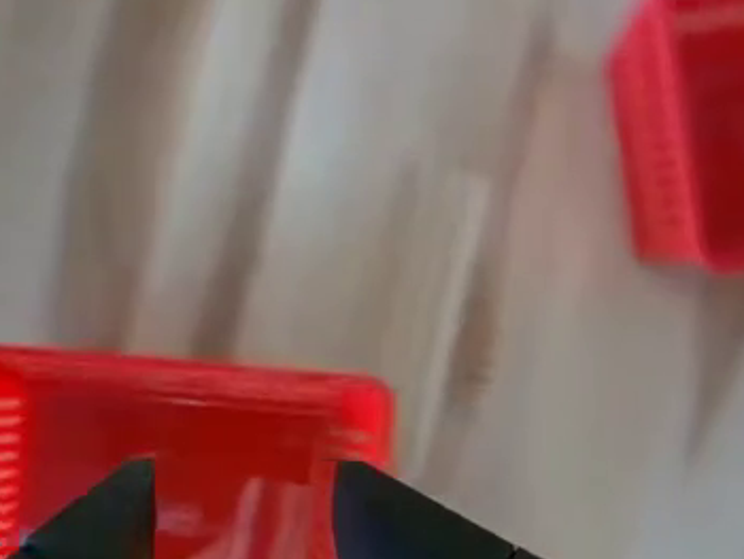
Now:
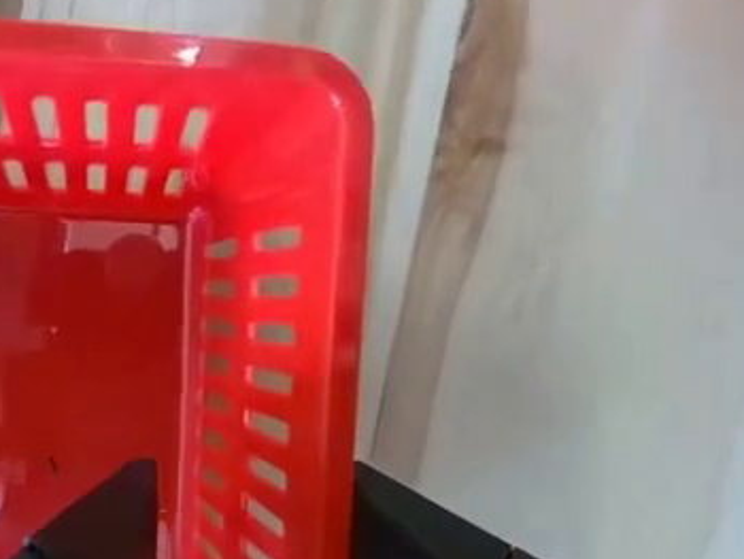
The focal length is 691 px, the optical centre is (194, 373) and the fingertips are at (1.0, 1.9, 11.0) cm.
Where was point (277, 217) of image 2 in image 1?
[360, 426]
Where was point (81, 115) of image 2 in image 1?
[265, 389]
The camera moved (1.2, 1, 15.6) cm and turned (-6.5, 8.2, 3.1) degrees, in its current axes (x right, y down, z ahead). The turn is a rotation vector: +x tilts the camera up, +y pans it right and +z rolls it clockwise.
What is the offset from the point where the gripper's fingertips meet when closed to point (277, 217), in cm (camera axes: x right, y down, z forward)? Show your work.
In image 1: (360, 426)
Lens distortion: small
Without the rotation = (360, 426) rotated by (6.5, -8.2, -3.1) degrees = (258, 341)
Disparity in y = 341 - 217 = 124 px
Pixels from centre = 341 - 373 = -32 px
Depth = (focal length × move down - pixels from centre × move ahead) / disparity = (691 × 1 - (-32) × 15.6) / 124 = (691 - (-499.2)) / 124 = 1190.2 / 124 = 9.6 cm
Right of the camera = (x - centre x) × depth / focal length = (277 - 194) × 9.6 / 691 = 1.2 cm
Down from the camera = (y - centre y) × depth / focal length = (217 - 373) × 9.6 / 691 = -2.2 cm
Offset = (right, down, depth) - fingertips = (1.2, -2.2, 9.6) - (1.0, 1.9, 11.0) = (0.2, -4.1, -1.4) cm
Between the fingers? no
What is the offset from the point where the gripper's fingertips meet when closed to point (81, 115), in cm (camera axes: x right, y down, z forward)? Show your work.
In image 1: (265, 389)
Lens distortion: small
Without the rotation = (265, 389) rotated by (6.5, -8.2, -3.1) degrees = (165, 309)
Disparity in y = 309 - 115 = 194 px
Pixels from centre = 309 - 373 = -64 px
Depth = (focal length × move down - pixels from centre × move ahead) / disparity = (691 × 1 - (-64) × 15.6) / 194 = (691 - (-998.4)) / 194 = 1689.4 / 194 = 8.7 cm
Right of the camera = (x - centre x) × depth / focal length = (81 - 194) × 8.7 / 691 = -1.4 cm
Down from the camera = (y - centre y) × depth / focal length = (115 - 373) × 8.7 / 691 = -3.2 cm
Offset = (right, down, depth) - fingertips = (-1.4, -3.2, 8.7) - (1.0, 1.9, 11.0) = (-2.4, -5.1, -2.3) cm
Between the fingers? no
